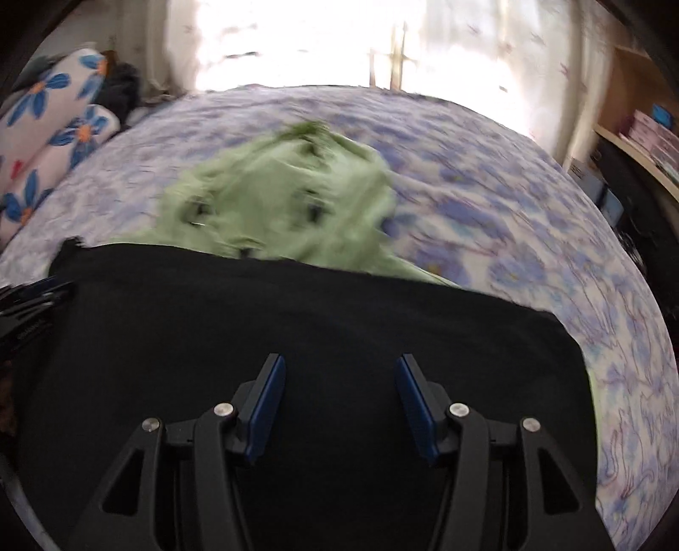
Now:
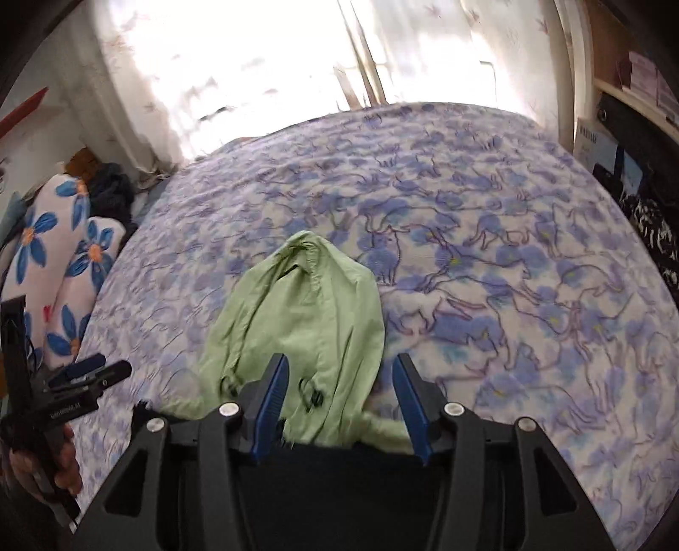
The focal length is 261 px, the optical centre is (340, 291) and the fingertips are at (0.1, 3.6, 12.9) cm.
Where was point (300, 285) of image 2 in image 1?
[307, 154]
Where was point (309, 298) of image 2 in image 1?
[315, 162]
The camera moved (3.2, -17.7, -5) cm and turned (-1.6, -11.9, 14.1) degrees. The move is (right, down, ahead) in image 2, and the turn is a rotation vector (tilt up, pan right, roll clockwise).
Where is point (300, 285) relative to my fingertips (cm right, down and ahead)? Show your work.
In image 1: (307, 154)
Lens distortion: too large to triangulate
Depth by eye ≈ 35.3 cm
Right of the camera = (x - centre x) × depth / focal length = (300 - 340) × 35.3 / 261 = -5.4 cm
Down from the camera = (y - centre y) × depth / focal length = (285 - 291) × 35.3 / 261 = -0.8 cm
From the fingertips = (right, down, depth) - fingertips = (-5.4, -0.8, 35.3) - (0.1, 3.6, 12.9) = (-5.5, -4.4, 22.4) cm
Would closing now pinch that exact spot? no
